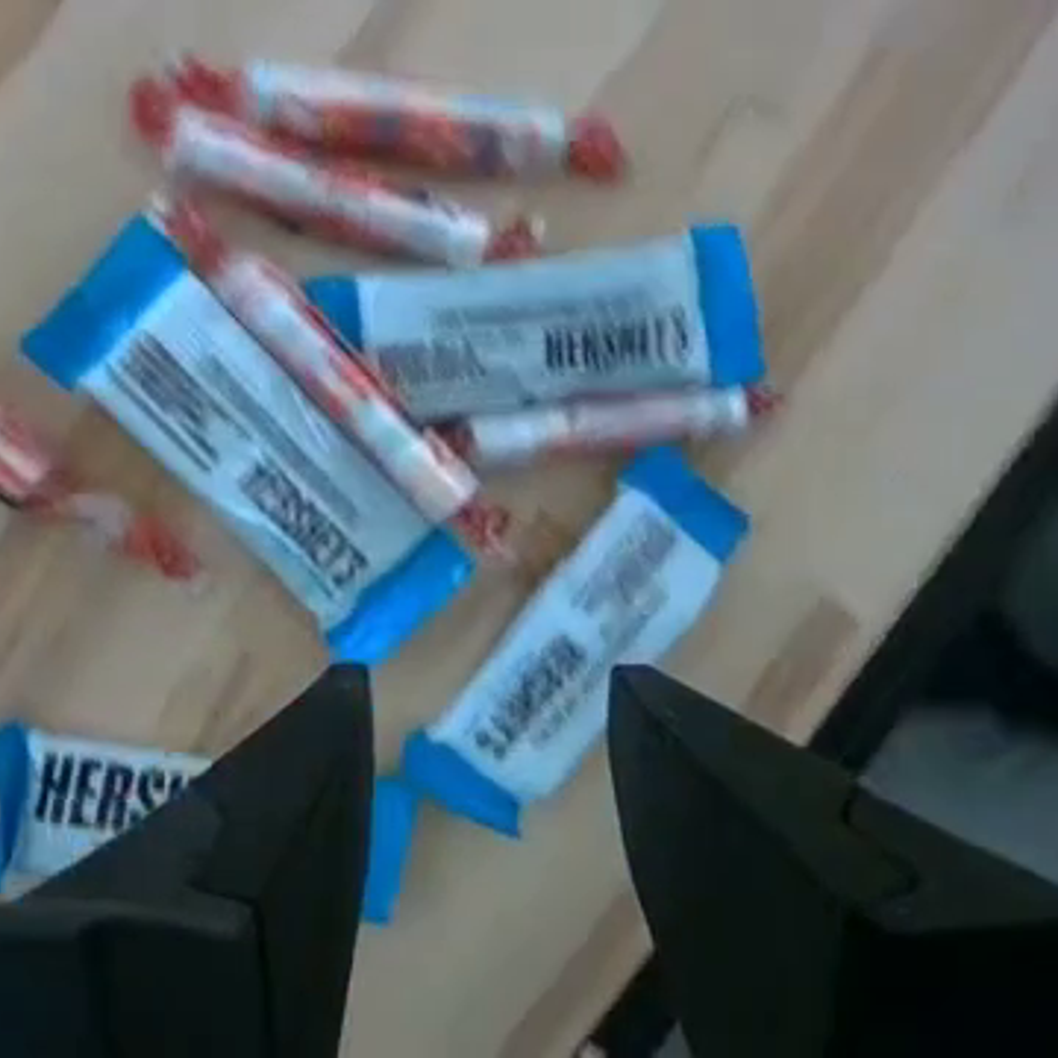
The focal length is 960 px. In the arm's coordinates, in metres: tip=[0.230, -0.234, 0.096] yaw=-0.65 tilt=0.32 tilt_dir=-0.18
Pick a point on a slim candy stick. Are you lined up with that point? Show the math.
Slim candy stick: at (324, 195)
Spot straight below the gripper: (341, 549)
Offset right in the image ≈ -0.002 m
Offset up in the image ≈ 0.067 m
Image right, in the arm's axes = (cos(yaw), sin(yaw)) = (cos(-0.65), sin(-0.65)) = (0.796, -0.605)
Image up, in the arm's axes = (-sin(yaw), cos(yaw)) = (0.605, 0.796)
Move = offset right × image right + offset up × image up = -0.002 × (0.796, -0.605) + 0.067 × (0.605, 0.796) = (0.039, 0.055) m
Target = tip + move = (0.230, -0.234) + (0.039, 0.055) = (0.269, -0.179) m
Length of the move = √(0.039² + 0.055²) = 0.067 m
Lined up (within 0.02 m)? 0.067 ≥ 0.02, so no
